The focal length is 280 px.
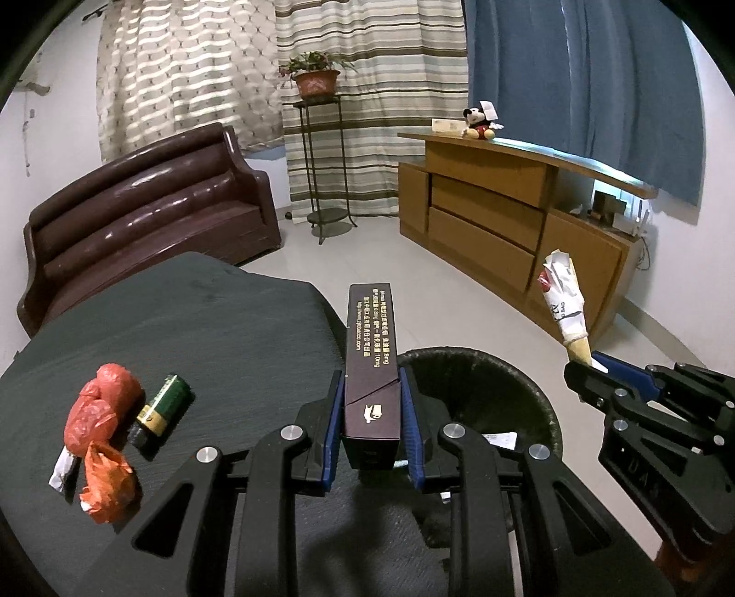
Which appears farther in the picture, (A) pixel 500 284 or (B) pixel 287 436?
(A) pixel 500 284

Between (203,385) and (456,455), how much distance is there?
0.197 meters

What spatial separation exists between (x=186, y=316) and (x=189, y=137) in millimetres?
1963

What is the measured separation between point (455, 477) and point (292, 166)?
221.6 centimetres

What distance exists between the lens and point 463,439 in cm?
7.3

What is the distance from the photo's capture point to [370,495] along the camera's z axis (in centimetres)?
12.5

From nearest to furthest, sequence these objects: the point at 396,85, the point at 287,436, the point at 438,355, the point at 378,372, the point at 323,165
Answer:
1. the point at 287,436
2. the point at 378,372
3. the point at 438,355
4. the point at 396,85
5. the point at 323,165

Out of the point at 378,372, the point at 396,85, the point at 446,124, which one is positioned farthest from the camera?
the point at 396,85

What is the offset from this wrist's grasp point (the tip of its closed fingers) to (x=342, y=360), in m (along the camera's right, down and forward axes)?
(-0.022, 0.003, 0.079)

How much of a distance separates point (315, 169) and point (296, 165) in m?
0.209

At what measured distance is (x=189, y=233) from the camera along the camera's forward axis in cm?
131.5

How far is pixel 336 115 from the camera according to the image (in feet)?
4.956

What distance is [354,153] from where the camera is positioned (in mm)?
1716

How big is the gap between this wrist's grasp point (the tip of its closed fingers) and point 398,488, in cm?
6.1

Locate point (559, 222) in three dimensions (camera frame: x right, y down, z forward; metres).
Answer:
(0.614, -0.287, 0.754)

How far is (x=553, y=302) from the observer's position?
5.52 inches

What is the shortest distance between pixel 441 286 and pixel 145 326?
1201 mm

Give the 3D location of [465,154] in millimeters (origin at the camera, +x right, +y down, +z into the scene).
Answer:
(370, -628, 972)

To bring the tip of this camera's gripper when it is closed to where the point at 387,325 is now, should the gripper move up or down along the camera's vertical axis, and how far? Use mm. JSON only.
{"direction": "up", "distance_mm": 28}

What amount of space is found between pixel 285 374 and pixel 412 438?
0.457 feet

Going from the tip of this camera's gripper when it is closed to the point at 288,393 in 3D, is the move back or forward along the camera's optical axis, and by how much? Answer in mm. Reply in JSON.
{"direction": "forward", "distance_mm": 52}

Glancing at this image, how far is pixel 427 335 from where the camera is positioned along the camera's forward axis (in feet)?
3.443

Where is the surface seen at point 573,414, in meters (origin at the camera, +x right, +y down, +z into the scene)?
(0.637, 0.333, 0.685)

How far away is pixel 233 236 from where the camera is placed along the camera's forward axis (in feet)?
4.817

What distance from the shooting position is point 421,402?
0.310ft

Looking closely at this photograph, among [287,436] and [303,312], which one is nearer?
[287,436]
